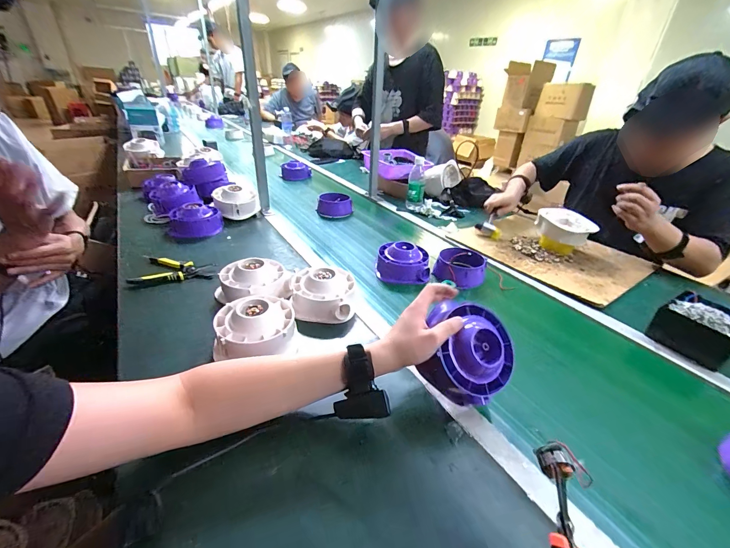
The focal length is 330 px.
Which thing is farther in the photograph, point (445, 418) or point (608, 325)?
point (608, 325)

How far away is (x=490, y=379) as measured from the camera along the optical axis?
45.6 cm

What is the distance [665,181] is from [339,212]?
960 mm

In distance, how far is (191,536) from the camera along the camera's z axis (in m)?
0.322

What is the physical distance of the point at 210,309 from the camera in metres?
0.646

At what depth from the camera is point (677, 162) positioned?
0.876 meters

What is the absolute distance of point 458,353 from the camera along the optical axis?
0.453m

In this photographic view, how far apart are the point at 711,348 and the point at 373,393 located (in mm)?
616

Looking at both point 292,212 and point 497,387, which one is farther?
point 292,212

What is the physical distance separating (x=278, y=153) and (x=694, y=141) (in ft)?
5.930

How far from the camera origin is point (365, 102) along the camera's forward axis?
5.836ft

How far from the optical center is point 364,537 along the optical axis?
1.113 feet

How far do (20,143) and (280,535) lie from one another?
989mm

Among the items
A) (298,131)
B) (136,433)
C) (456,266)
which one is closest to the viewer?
(136,433)

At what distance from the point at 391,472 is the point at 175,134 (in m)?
2.493

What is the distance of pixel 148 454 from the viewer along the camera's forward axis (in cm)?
34.6

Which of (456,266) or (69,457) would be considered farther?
(456,266)

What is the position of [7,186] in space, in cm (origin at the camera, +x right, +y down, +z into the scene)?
(-54.6, -13.4, 49.7)

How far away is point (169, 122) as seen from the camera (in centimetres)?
210.6

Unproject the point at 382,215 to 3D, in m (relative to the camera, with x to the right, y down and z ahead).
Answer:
(0.065, -0.216, 1.190)

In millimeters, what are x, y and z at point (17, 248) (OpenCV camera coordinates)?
(-629, -46, 588)

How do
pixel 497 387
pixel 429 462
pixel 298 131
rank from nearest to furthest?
pixel 429 462 → pixel 497 387 → pixel 298 131

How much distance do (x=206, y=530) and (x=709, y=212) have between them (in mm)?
1280
